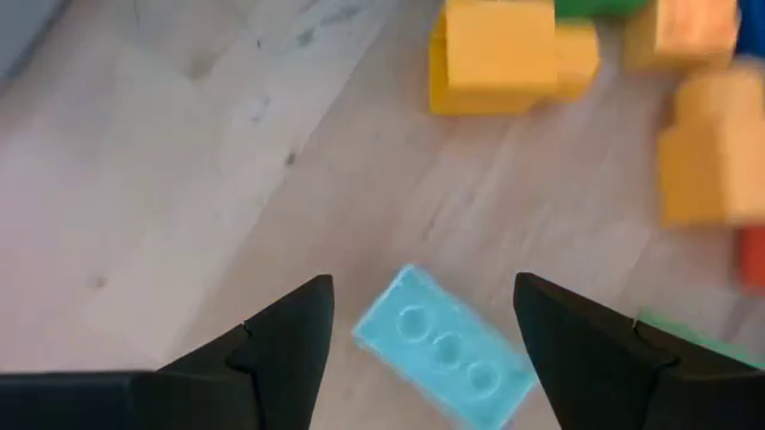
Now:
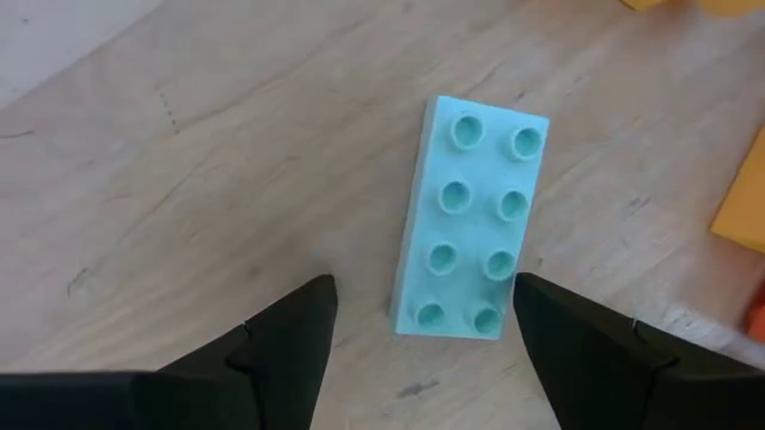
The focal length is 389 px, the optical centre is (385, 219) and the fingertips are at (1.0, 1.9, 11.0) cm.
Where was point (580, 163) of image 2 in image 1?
[534, 221]
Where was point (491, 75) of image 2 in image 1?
[443, 202]
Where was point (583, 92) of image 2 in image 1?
[510, 176]
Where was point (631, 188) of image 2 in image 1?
[584, 223]
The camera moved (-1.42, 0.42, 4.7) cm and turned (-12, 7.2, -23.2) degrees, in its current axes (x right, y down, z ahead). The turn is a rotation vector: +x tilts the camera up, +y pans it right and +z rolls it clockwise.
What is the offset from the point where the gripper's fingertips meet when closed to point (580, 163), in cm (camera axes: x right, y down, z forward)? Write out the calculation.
In image 1: (534, 221)
Lens distortion: small
With the camera's turn undone = (534, 221) rotated by (12, -7.2, 23.2) degrees = (486, 190)
Parallax in x = 486 - 580 = -94 px
Pixels from centre = 486 - 385 = 101 px
Depth = (focal length · move right - pixels from centre · move ahead) / parallax = (389 · (-1.42) - 101 · 4.7) / (-94) = (-552.38 - 474.7) / (-94) = -1027.08 / (-94) = 10.9 cm
Right of the camera = (x - centre x) · depth / focal length = (580 - 385) · 10.9 / 389 = 5.5 cm
Down from the camera = (y - centre y) · depth / focal length = (163 - 219) · 10.9 / 389 = -1.6 cm
From the fingertips = (right, down, depth) - fingertips = (5.5, -1.6, 10.9) - (1.0, 1.9, 11.0) = (4.5, -3.5, -0.1) cm
If I closed now, would that point be between the fingertips? no
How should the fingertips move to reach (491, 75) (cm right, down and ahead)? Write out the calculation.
In image 1: (443, 202)
Lens distortion: small
With the camera's turn undone = (443, 202) rotated by (12, -7.2, 23.2) degrees = (414, 136)
Parallax in x = 414 - 491 = -77 px
Pixels from centre = 414 - 385 = 29 px
Depth = (focal length · move right - pixels from centre · move ahead) / parallax = (389 · (-1.42) - 29 · 4.7) / (-77) = (-552.38 - 136.3) / (-77) = -688.68 / (-77) = 8.9 cm
Right of the camera = (x - centre x) · depth / focal length = (491 - 385) · 8.9 / 389 = 2.4 cm
Down from the camera = (y - centre y) · depth / focal length = (75 - 219) · 8.9 / 389 = -3.3 cm
From the fingertips = (right, down, depth) - fingertips = (2.4, -3.3, 8.9) - (1.0, 1.9, 11.0) = (1.4, -5.2, -2.1) cm
If I closed now, would that point be between the fingertips? no
